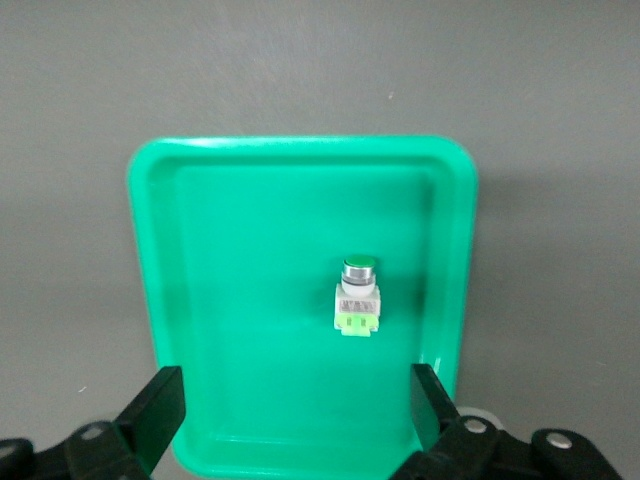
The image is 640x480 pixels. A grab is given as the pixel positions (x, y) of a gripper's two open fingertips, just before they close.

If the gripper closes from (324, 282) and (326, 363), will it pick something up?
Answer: No

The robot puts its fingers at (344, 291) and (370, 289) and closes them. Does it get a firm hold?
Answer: No

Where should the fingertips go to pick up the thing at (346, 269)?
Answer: [[323, 289], [391, 290]]

